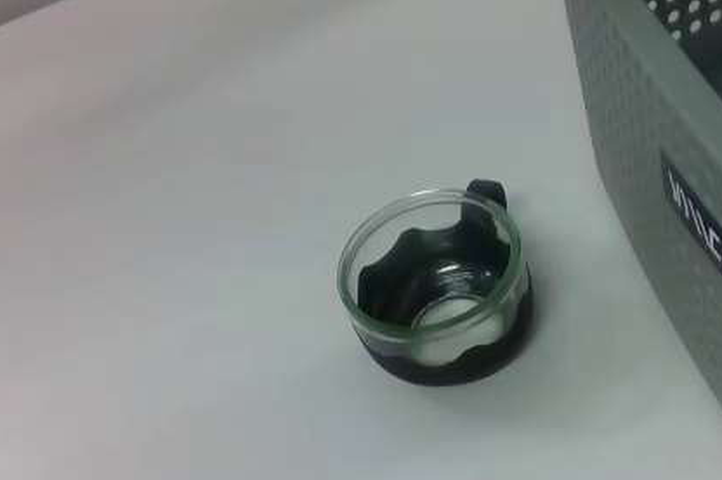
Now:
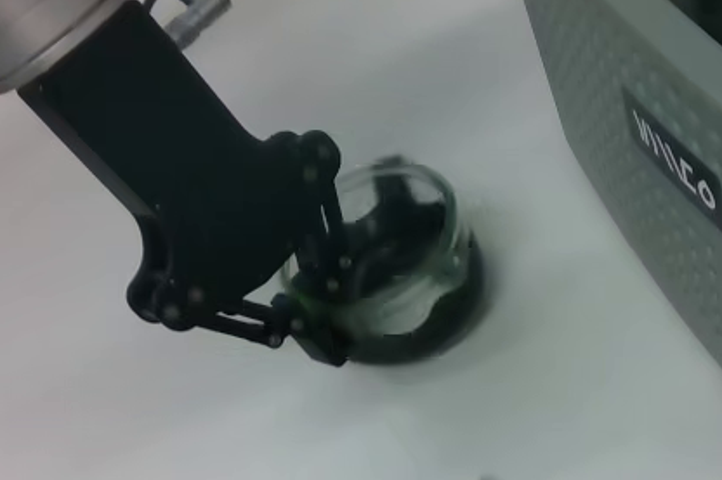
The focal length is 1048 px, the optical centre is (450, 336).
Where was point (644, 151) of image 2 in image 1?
[675, 210]
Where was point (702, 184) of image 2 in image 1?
out of view
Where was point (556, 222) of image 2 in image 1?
[580, 249]
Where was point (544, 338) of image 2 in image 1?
[559, 362]
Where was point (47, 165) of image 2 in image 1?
[91, 134]
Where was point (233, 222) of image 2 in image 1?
moved
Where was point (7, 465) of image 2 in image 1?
[39, 429]
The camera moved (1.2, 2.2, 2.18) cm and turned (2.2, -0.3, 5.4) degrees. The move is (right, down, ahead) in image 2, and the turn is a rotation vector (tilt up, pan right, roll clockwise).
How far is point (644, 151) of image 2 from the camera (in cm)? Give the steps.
In image 1: (675, 210)
Lens distortion: small
With the camera's turn undone = (675, 210) rotated by (-2.2, 0.3, -5.4) degrees = (669, 230)
Parallax in y = 230 - 151 = 79 px
Pixels from centre = 230 - 336 = -106 px
Depth = (focal length * move down - pixels from centre * move ahead) / parallax = (1048 * 2.2 - (-106) * 2.18) / 79 = (2305.6 - (-231.08)) / 79 = 2536.68 / 79 = 32.1 cm
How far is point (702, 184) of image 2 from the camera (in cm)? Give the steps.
In image 1: out of view, so can't triangulate
Depth: about 28.6 cm
